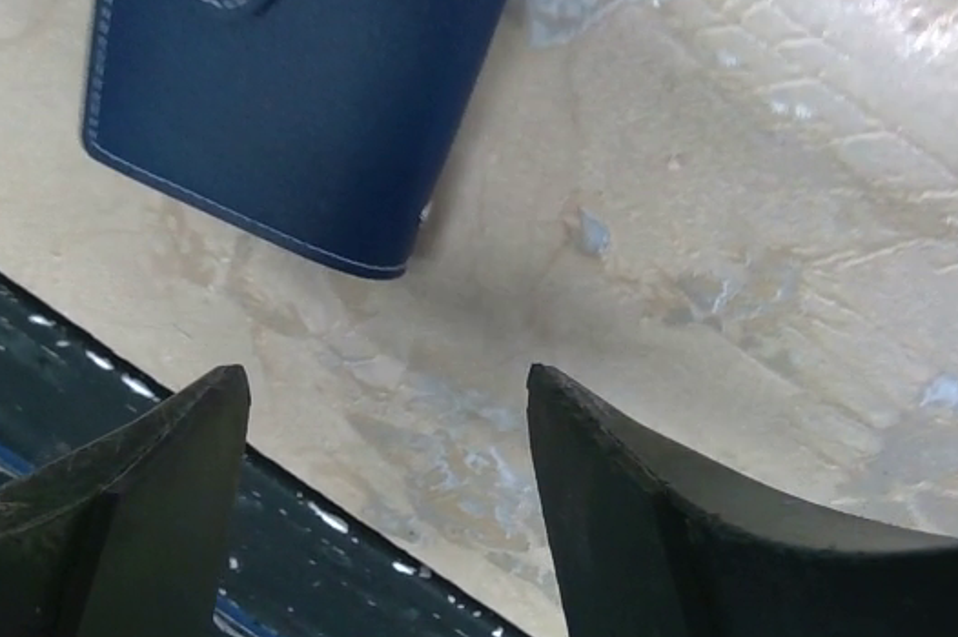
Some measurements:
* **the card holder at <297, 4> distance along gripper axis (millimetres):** 40
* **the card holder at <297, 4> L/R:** left
